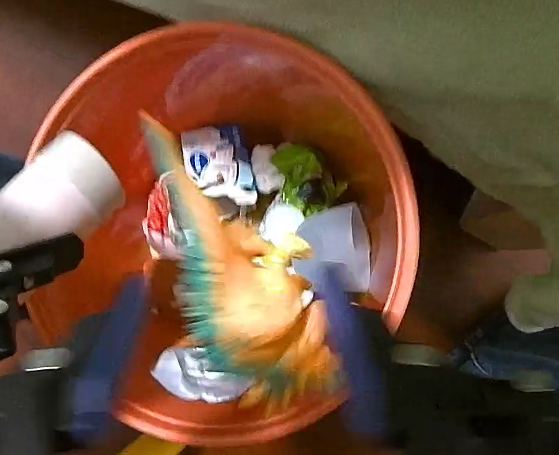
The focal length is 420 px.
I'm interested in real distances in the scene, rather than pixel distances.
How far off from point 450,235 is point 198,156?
0.306m

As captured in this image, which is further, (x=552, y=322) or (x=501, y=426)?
(x=552, y=322)

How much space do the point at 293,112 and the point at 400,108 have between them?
11.4 cm

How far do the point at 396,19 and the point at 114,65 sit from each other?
0.175 meters

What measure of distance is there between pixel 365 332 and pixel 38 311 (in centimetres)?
21.7

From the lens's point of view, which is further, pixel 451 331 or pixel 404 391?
pixel 451 331

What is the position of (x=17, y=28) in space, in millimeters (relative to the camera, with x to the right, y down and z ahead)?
(-522, -390, 639)

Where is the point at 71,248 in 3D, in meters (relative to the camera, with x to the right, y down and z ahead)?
(-0.089, 0.011, 0.164)

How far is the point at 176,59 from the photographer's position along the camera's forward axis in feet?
0.778

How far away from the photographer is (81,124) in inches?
9.74

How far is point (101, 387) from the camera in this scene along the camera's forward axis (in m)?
0.068

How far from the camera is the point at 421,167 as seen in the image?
0.467 m

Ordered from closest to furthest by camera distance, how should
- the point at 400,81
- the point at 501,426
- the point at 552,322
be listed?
the point at 501,426 < the point at 400,81 < the point at 552,322

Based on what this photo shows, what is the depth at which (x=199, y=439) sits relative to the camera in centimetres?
19.6

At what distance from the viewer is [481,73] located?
12.0cm

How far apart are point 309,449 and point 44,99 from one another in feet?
2.229

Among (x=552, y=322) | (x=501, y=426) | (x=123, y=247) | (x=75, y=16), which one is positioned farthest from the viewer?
(x=75, y=16)

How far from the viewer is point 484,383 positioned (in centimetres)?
7.5

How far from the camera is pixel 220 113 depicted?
31.8cm

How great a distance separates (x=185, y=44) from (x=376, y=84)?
0.373ft

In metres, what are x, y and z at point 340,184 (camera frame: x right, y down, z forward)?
(0.050, -0.034, 0.337)

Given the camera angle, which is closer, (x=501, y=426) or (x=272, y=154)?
(x=501, y=426)

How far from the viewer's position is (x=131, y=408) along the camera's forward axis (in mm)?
216
